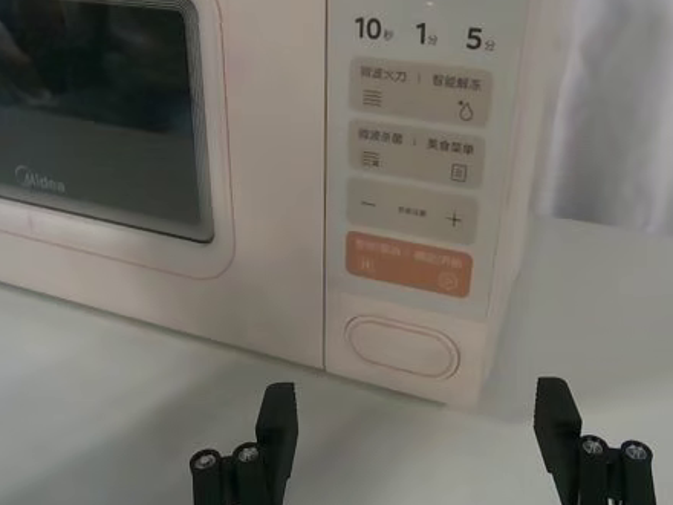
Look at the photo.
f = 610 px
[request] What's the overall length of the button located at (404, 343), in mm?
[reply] Roughly 57 millimetres.
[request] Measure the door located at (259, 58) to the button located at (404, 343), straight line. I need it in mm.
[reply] Roughly 147 millimetres.
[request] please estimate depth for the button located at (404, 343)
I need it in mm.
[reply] Roughly 289 millimetres.
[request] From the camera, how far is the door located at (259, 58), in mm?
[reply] Roughly 258 millimetres.
